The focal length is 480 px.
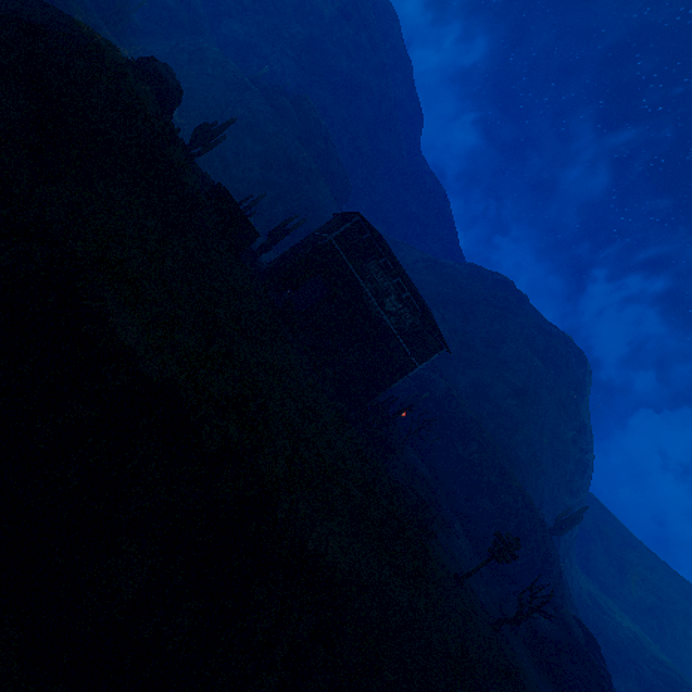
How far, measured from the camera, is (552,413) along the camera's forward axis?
63.1 metres

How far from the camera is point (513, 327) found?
6747 centimetres

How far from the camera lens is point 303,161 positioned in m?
58.1

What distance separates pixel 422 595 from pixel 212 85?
60.0 meters

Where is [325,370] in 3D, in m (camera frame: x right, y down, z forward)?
(-1.19, 1.22, 26.06)

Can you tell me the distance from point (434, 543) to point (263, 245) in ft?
69.0

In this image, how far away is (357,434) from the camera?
23.5m

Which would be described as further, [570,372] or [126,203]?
[570,372]

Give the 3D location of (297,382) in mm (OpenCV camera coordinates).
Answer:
(-2079, 1433, 19896)

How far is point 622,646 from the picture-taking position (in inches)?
2585

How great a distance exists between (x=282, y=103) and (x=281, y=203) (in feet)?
59.8

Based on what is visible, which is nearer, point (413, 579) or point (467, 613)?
point (413, 579)

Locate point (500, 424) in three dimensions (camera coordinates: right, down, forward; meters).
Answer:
(16.51, 8.19, 55.19)

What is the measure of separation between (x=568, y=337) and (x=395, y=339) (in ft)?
180

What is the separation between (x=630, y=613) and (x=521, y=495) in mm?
58650

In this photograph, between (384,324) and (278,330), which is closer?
(278,330)

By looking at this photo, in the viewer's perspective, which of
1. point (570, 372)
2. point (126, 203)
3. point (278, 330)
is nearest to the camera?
point (126, 203)

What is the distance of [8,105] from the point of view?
1231 cm

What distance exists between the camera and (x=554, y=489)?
204ft

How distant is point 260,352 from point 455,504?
93.4 feet

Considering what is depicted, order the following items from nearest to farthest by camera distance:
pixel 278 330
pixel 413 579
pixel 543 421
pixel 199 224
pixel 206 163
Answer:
pixel 413 579, pixel 199 224, pixel 278 330, pixel 206 163, pixel 543 421

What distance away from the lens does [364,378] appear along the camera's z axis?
30243mm

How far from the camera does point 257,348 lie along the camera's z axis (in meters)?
18.6
